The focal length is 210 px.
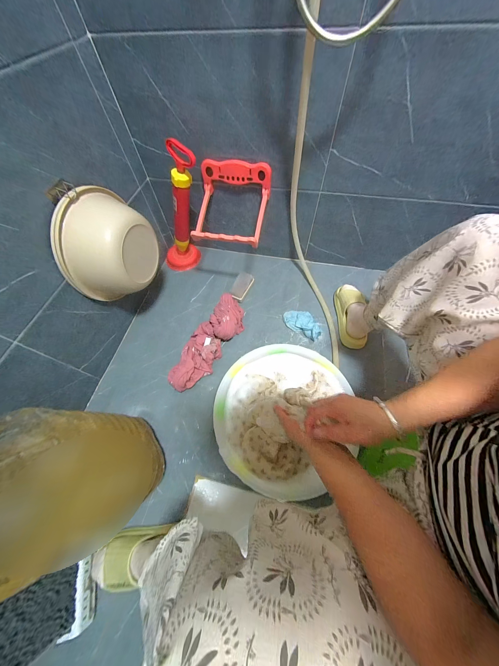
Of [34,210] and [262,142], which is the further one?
[262,142]

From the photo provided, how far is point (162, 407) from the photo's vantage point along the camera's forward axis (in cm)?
66.0

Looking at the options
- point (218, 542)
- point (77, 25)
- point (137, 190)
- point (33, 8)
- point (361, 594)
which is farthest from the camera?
point (137, 190)

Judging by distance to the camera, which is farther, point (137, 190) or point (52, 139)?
point (137, 190)

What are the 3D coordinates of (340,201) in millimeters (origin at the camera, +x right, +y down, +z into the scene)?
(290, -420, 686)

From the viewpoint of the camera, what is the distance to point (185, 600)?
0.736 ft

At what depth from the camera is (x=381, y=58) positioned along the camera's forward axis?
0.433 meters

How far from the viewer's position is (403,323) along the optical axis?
45.7 cm

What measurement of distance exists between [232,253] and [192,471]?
2.669 ft

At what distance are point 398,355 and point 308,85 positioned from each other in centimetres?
75.2

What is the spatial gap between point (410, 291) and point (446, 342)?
11.2 cm

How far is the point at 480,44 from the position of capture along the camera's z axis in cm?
40.1

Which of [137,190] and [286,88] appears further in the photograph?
[137,190]

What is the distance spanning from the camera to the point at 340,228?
76.4cm

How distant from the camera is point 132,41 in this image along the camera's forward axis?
19.71 inches

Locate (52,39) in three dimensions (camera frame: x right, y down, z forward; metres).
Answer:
(-0.407, -0.605, 0.443)

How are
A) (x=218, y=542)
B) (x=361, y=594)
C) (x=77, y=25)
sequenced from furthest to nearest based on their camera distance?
(x=77, y=25)
(x=218, y=542)
(x=361, y=594)

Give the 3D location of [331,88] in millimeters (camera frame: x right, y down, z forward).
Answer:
(186, -553, 485)

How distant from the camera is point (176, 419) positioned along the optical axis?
0.646 meters

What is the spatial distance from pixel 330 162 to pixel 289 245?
0.980 ft

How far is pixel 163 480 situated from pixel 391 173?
3.392 feet

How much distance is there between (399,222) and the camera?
2.311 ft

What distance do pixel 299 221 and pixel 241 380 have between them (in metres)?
0.595
